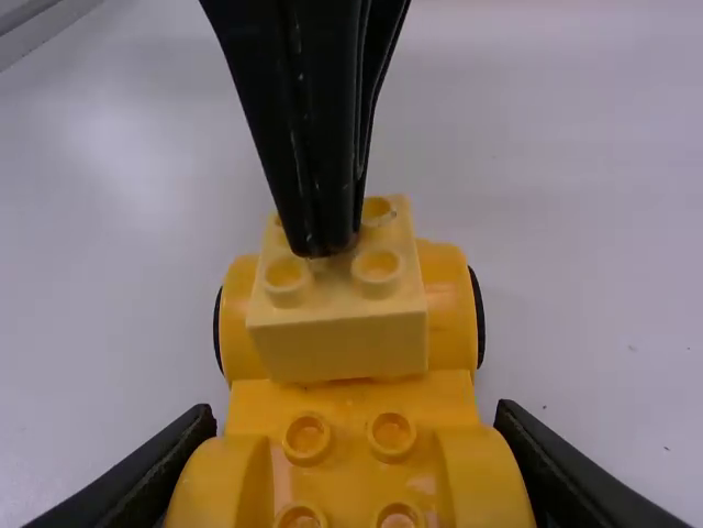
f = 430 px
**What's the distance to the pale yellow brick at [341, 341] from the camera position?**
82 mm

**Is the spot at [593, 20] in excess of 100 mm from the lens?**
Yes

**closer to camera: the spot at [668, 449] or the spot at [253, 224]?**
The spot at [668, 449]

**Camera-to-spot at [44, 326] range?**
135 mm

**Depth order question: does the spot at [331, 31] come after the spot at [557, 111] going away from the camera?**
No

